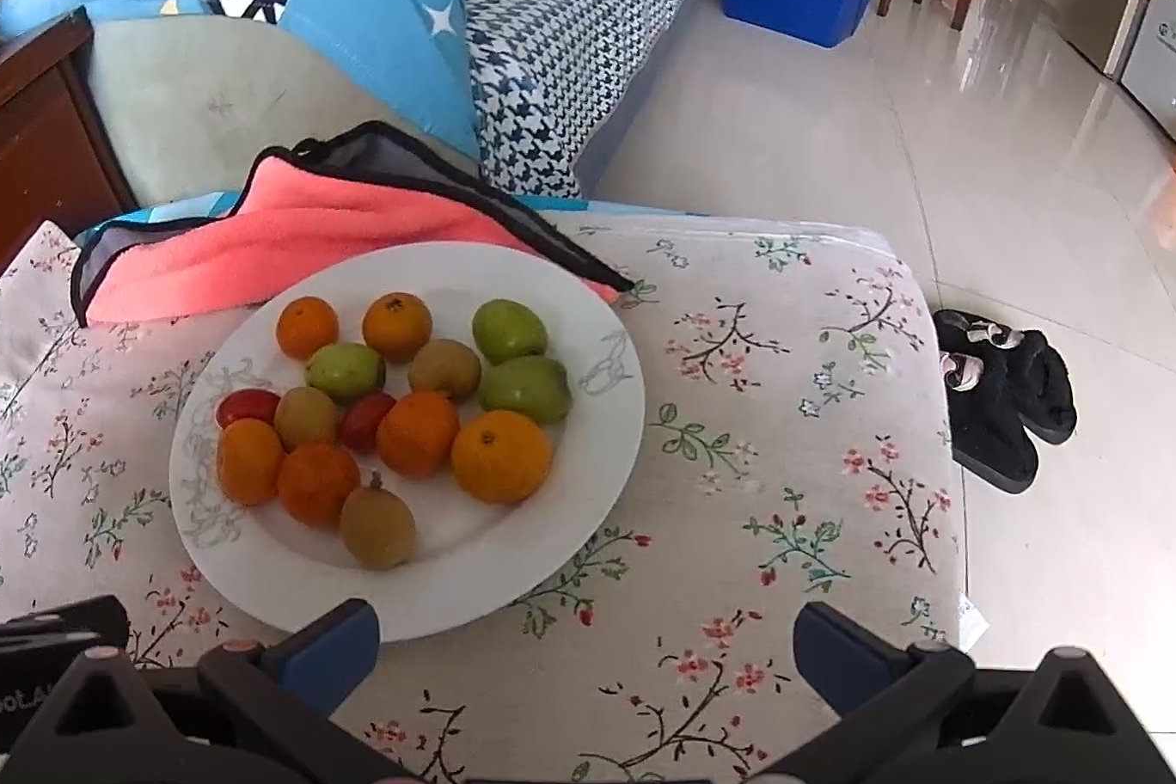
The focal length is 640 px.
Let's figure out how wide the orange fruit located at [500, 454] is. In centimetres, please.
Just about 3.6cm.
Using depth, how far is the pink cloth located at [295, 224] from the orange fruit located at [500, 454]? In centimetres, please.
Straight line: 19.7cm.
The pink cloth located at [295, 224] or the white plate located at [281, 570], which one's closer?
The white plate is the nearer one.
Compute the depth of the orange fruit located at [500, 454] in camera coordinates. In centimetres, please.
About 21.8cm from the camera.
